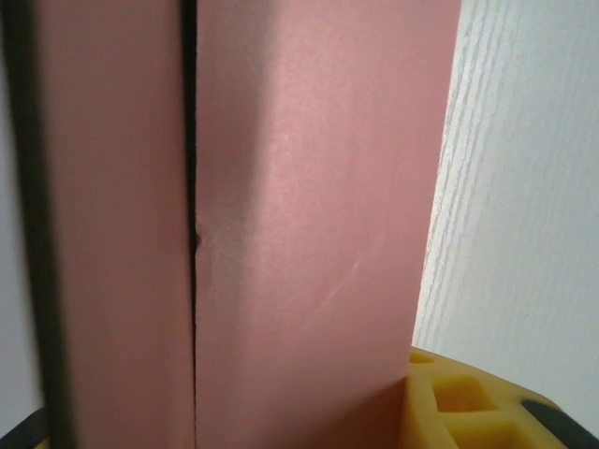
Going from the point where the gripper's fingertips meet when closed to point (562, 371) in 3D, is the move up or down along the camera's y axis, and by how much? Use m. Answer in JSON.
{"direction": "down", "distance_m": 0.042}

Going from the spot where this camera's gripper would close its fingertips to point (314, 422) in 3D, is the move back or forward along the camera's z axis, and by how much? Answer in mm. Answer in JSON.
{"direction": "back", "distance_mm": 28}

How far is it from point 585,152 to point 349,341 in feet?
0.558

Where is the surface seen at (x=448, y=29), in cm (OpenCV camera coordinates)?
(2.5, -3.2, 6.0)

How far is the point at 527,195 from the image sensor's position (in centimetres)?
16.9

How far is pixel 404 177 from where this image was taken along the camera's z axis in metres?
0.062

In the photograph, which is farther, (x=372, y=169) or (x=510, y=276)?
(x=510, y=276)

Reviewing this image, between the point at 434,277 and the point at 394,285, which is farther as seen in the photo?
the point at 434,277

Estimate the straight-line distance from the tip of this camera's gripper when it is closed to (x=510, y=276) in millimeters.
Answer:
131

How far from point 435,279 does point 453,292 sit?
0.46 inches

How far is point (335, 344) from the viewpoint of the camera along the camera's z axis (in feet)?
0.209

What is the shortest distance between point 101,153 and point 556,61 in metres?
0.188

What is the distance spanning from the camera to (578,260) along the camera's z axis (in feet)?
0.582

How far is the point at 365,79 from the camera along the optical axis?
0.057 m

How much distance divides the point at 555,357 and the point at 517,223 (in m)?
0.076

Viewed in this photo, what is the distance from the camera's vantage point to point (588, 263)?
0.584ft

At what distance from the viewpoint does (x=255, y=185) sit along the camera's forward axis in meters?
0.056

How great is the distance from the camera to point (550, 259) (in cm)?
17.6

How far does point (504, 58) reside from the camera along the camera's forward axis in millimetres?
157

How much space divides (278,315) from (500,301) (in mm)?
157

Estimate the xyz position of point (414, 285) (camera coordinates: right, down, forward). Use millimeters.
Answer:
(22, 11, 67)

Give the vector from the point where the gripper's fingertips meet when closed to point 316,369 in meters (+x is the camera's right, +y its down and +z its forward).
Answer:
(0.002, -0.009, -0.029)

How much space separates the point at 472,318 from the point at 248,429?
14.9 centimetres

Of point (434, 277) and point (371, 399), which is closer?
point (371, 399)

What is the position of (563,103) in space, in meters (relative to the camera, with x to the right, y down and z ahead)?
(0.120, -0.054, 0.162)
